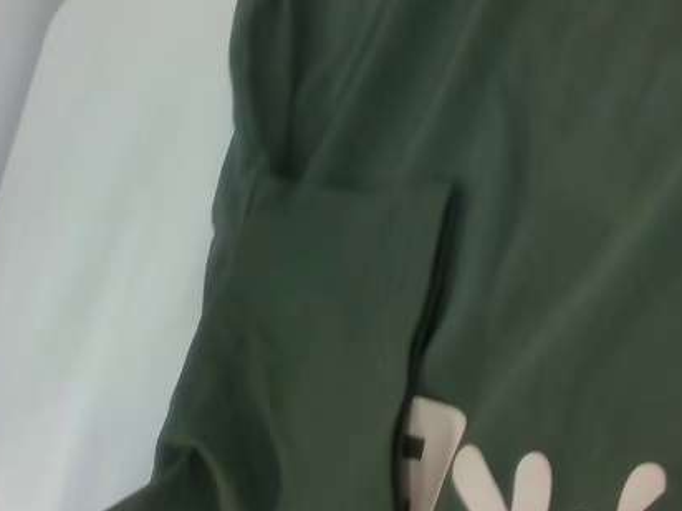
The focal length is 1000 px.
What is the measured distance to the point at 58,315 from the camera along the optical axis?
59.3cm

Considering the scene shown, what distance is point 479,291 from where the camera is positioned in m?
0.311

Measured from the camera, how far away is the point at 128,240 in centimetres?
54.1

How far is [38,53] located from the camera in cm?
85.5

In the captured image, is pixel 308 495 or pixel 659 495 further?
pixel 308 495

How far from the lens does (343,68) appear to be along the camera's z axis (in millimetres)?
413

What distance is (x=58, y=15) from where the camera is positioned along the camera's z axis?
80.1cm

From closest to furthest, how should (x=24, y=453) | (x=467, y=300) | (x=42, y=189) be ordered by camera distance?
1. (x=467, y=300)
2. (x=24, y=453)
3. (x=42, y=189)

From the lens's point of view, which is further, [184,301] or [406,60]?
[184,301]

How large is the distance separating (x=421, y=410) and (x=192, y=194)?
0.224 m

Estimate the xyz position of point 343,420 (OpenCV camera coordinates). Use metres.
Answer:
(0.001, 0.055, 0.332)

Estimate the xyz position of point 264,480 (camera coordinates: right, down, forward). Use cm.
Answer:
(-2.8, 8.1, 35.6)

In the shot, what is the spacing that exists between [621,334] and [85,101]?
49.6cm

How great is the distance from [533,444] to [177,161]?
299 mm

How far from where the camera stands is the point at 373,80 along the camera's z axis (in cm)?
39.2

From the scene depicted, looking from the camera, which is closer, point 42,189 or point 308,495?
point 308,495

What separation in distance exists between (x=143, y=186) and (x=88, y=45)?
0.672ft

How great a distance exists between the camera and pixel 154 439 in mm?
446

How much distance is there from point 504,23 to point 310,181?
10.1cm

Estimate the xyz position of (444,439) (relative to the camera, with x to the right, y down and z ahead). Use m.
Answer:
(0.031, 0.055, 0.300)

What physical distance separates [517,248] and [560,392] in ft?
0.166

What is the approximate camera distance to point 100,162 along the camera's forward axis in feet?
2.019

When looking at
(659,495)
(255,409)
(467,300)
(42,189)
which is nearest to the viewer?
(659,495)
